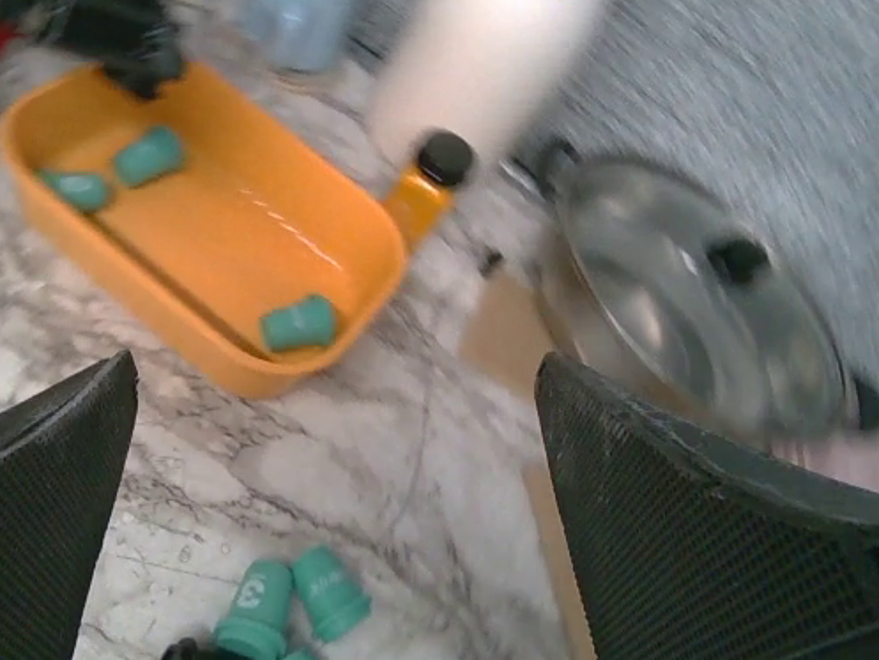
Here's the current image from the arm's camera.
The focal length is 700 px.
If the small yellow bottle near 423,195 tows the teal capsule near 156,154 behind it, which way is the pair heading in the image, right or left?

right

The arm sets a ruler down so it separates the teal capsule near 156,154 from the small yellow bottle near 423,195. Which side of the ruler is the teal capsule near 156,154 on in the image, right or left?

left

